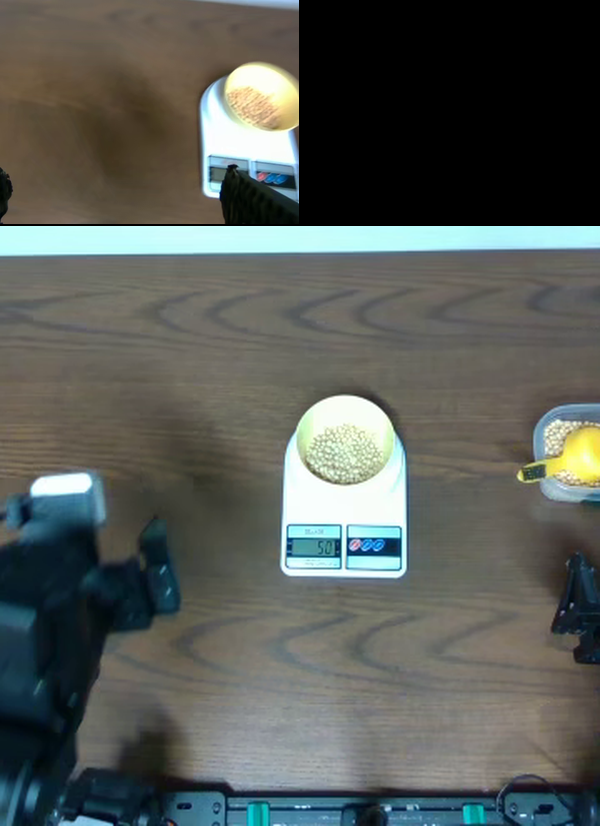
[INFO] fingertips to the bowl at 266,97 along approach axis: 28cm.
[INFO] the bowl at 266,97 lateral displacement: 26cm to the right.
